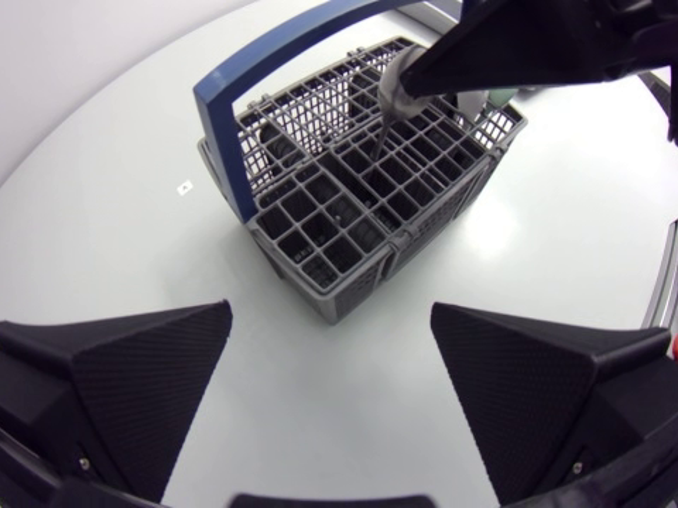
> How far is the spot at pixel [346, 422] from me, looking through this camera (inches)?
9.7 in
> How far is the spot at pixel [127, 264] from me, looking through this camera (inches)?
11.8 in
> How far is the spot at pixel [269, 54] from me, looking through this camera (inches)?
4.2 in
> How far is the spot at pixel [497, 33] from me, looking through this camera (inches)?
2.7 in
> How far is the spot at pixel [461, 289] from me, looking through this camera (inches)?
11.3 in
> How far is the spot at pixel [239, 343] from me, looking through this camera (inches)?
10.7 in
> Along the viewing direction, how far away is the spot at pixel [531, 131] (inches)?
14.1 in
